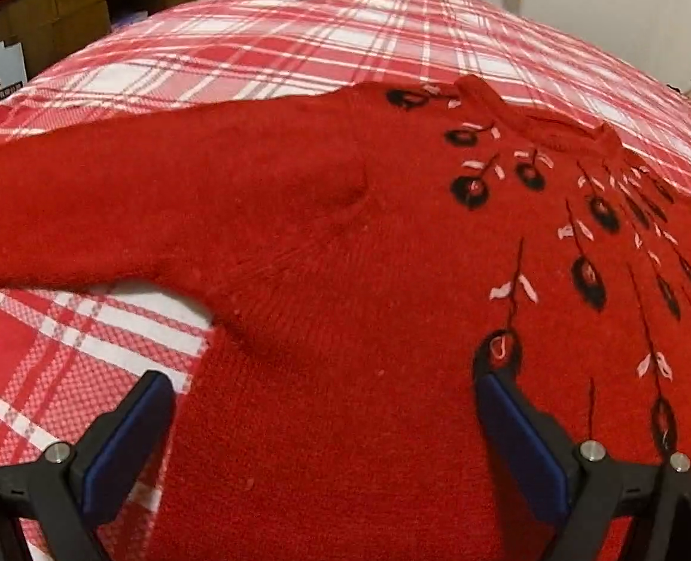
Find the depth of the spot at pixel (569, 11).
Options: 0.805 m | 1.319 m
1.319 m
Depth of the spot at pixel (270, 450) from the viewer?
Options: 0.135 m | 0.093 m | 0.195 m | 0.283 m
0.093 m
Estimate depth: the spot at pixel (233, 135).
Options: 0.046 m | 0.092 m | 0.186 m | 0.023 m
0.186 m
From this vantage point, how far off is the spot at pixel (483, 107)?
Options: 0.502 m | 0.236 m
0.236 m
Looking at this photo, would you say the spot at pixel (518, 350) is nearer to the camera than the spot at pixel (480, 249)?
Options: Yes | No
Yes
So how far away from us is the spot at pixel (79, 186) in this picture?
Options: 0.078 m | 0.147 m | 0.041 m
0.147 m
